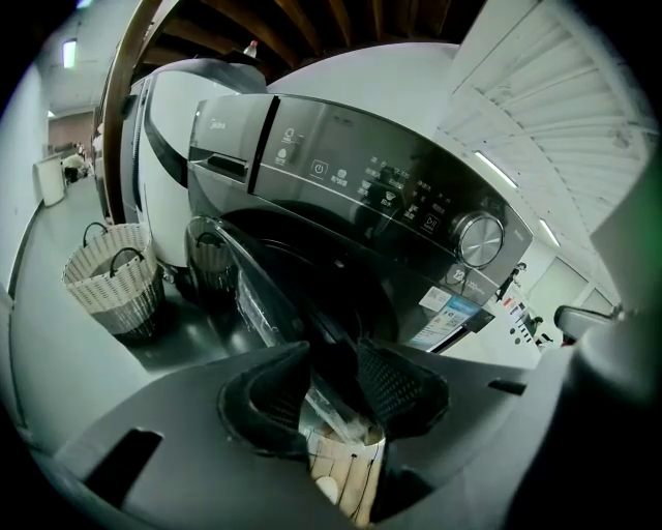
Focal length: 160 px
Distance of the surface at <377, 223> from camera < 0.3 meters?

Yes

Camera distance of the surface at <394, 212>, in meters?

The camera is 0.159 meters from the surface at <394, 212>.

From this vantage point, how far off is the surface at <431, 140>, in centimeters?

11.7 centimeters, roughly.

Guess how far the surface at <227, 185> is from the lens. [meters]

It's 0.200 meters away.

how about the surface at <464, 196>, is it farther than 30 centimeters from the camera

No

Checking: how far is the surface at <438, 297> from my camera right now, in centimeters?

19.1 centimeters, roughly.

